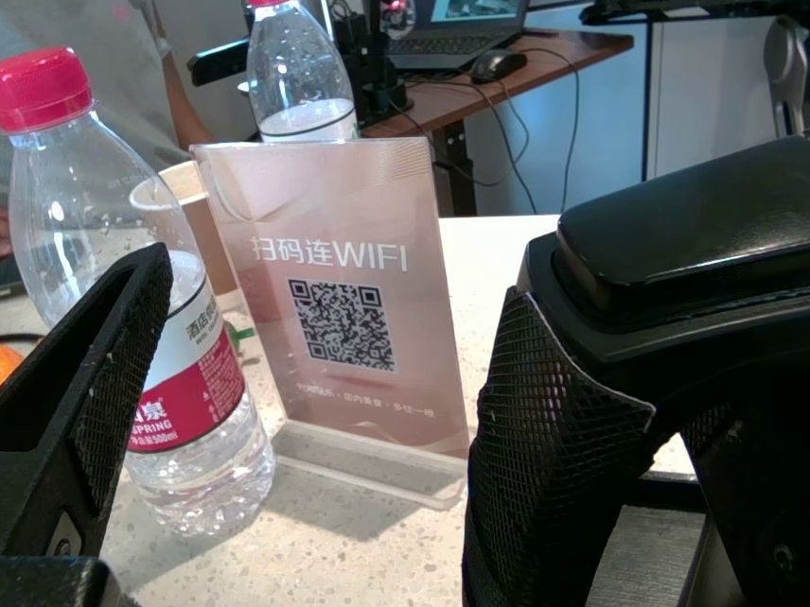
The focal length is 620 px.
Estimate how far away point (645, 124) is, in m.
1.522
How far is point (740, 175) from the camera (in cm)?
8.8
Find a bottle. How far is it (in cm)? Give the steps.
Pixel: (299, 88)
Opposite edges: (248, 58), (335, 47)
Span in pixels = √((335 - 248)² + (58 - 47)²) = 88 px
Physical span ≈ 5.3 cm
Distance from the camera = focal length × physical span / span in pixels = 620 × 5.3 / 88 = 37.3 cm
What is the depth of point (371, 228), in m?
0.227
